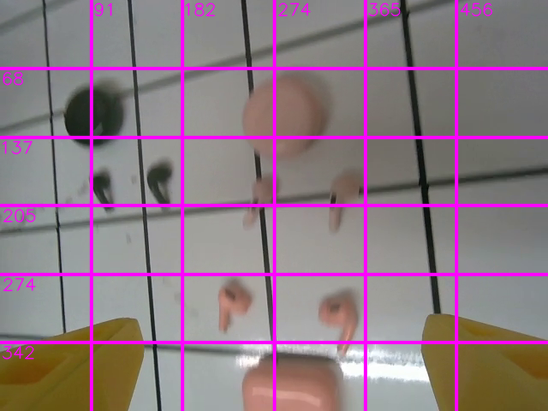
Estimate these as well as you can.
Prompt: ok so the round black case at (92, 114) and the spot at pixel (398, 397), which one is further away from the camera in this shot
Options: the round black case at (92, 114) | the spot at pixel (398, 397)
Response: the round black case at (92, 114)

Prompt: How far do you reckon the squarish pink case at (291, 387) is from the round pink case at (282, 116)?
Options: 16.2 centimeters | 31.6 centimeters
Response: 16.2 centimeters

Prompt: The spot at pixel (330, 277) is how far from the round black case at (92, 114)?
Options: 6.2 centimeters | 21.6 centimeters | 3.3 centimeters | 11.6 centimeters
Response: 21.6 centimeters

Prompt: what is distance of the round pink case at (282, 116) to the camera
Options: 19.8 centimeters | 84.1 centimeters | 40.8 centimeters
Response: 19.8 centimeters

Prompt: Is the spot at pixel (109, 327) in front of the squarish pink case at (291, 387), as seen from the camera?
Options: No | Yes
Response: Yes

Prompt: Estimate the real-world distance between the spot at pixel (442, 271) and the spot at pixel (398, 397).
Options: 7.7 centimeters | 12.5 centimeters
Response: 7.7 centimeters

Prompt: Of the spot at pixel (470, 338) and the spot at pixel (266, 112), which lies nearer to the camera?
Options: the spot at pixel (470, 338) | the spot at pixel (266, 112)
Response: the spot at pixel (470, 338)

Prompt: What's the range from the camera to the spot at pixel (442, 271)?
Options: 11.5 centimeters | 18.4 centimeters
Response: 18.4 centimeters

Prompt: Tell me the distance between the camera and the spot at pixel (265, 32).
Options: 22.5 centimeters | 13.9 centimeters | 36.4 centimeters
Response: 22.5 centimeters

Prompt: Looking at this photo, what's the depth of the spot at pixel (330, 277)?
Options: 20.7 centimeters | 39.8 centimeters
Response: 20.7 centimeters

